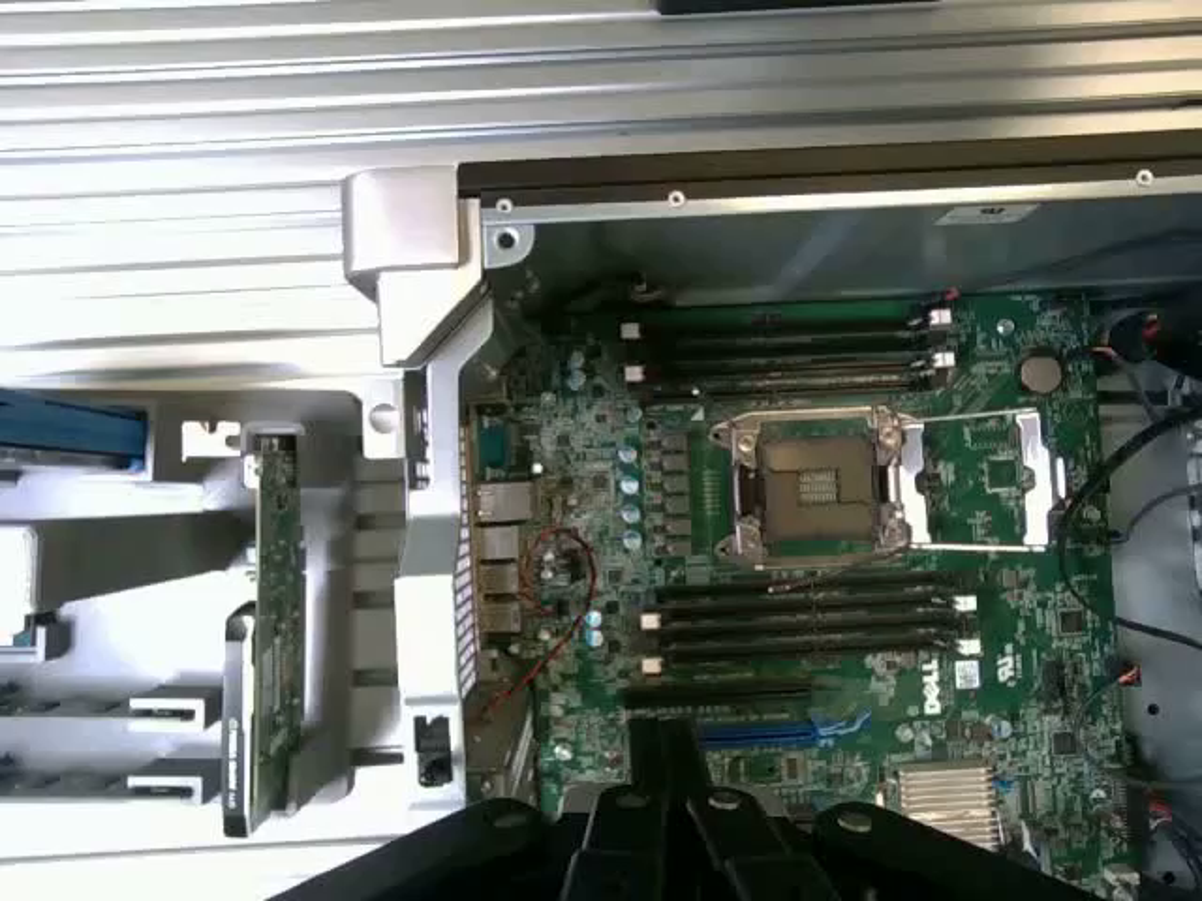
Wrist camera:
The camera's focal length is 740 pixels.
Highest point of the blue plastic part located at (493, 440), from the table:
1.1 inches.
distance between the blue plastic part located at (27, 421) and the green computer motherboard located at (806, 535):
13.0 inches.
